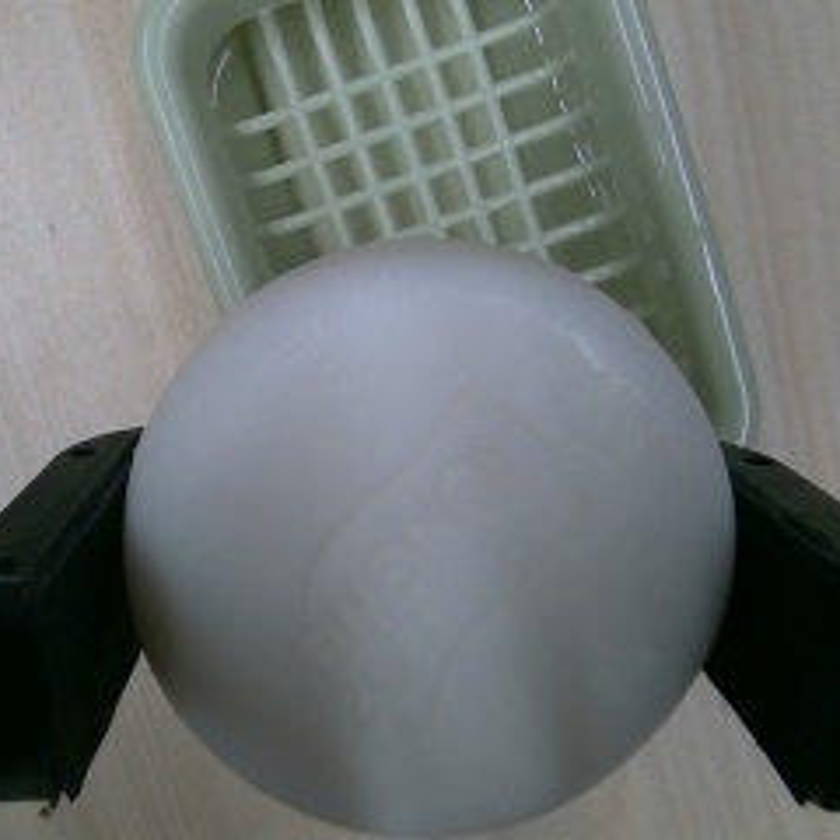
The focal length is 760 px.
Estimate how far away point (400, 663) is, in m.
0.069
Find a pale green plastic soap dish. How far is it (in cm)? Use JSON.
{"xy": [372, 120], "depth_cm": 14.6}
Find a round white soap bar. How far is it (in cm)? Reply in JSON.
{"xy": [432, 509], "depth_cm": 6.6}
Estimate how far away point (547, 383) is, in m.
0.066
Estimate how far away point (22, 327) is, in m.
0.168
